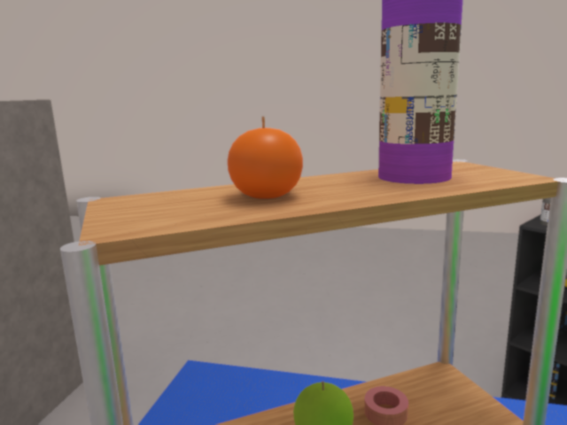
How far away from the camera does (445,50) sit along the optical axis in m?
0.42

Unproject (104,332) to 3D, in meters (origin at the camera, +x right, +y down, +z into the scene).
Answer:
(-0.123, 0.083, 0.309)

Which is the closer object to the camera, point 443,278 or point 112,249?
point 112,249

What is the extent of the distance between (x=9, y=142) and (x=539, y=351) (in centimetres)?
204.1

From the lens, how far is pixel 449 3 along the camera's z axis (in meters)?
0.41

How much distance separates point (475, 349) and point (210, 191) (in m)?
2.53

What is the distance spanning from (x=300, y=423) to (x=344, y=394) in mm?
58

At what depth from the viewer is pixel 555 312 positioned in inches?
18.41

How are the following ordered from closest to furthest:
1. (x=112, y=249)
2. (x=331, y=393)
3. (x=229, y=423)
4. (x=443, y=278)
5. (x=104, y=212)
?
(x=112, y=249), (x=104, y=212), (x=331, y=393), (x=229, y=423), (x=443, y=278)

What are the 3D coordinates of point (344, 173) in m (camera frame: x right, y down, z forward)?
(0.070, -0.044, 0.516)

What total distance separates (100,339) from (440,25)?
15.26 inches

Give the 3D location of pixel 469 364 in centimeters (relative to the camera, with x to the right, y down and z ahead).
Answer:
(100.2, 82.0, 241.4)

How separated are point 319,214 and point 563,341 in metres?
1.81

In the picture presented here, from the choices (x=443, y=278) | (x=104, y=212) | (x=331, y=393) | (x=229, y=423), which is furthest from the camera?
(x=443, y=278)

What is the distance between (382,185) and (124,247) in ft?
0.84

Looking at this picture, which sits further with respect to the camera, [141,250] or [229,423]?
[229,423]

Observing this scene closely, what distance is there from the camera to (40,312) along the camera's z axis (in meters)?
2.07

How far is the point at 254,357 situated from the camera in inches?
100.35

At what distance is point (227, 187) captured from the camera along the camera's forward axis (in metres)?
0.47

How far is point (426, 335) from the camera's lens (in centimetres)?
271.3

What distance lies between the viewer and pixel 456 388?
592mm

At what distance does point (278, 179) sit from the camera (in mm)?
379

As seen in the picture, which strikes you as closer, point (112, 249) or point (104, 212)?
point (112, 249)
